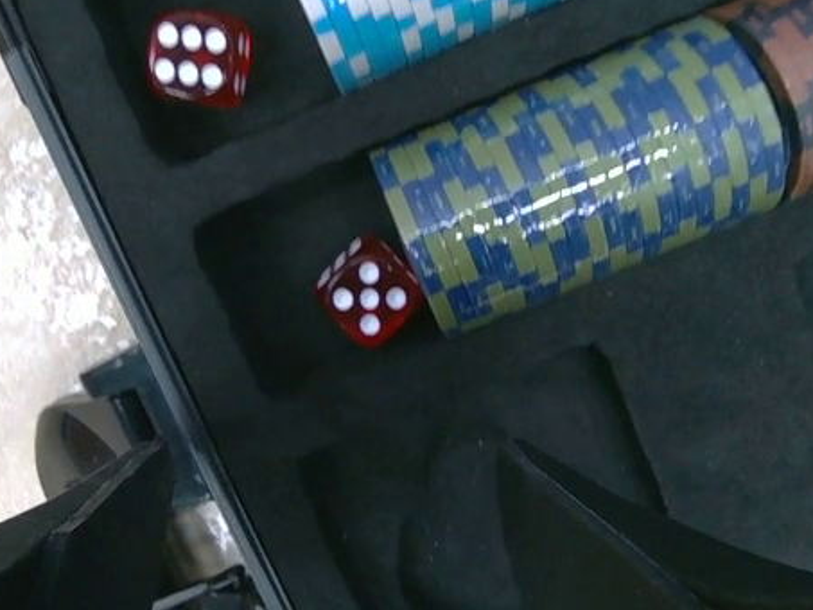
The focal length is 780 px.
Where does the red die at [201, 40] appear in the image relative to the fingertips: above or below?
above
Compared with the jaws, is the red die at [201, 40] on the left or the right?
left
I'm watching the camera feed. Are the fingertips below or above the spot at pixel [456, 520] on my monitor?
above
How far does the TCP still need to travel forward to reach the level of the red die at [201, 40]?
about 5.6 centimeters
